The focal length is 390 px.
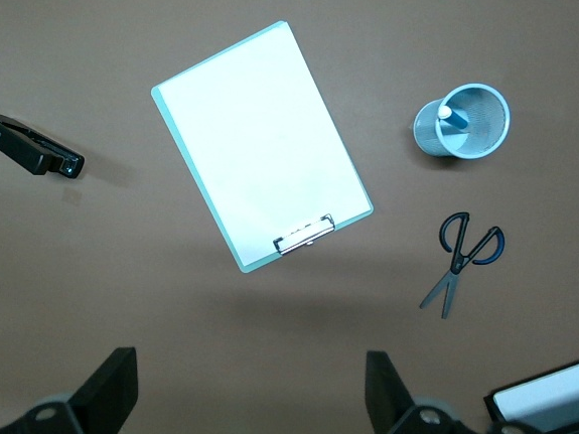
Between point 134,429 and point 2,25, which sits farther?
point 134,429

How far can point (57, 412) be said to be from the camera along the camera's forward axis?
4.16 inches

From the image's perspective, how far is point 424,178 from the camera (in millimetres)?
579

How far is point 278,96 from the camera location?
567 millimetres

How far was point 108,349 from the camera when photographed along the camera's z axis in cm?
61.3

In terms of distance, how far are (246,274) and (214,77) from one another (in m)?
0.297

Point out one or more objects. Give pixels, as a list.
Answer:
- blue marker (453,123)
- pale blue mesh cup (426,136)

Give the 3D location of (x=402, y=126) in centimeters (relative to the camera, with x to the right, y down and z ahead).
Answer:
(16.4, -13.2, 57.1)

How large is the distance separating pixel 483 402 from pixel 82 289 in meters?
0.656

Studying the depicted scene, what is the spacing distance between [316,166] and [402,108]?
149 mm

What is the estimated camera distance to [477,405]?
2.010 feet

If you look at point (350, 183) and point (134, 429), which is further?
point (134, 429)

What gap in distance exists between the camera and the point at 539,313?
59.7cm

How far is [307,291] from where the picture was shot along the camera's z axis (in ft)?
1.964

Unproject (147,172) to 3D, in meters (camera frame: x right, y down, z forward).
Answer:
(-0.215, -0.067, 0.583)

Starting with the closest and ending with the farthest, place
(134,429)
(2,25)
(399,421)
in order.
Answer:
1. (399,421)
2. (2,25)
3. (134,429)

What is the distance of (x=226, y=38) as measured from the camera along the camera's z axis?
0.561 m

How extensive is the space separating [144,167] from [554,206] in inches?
24.13
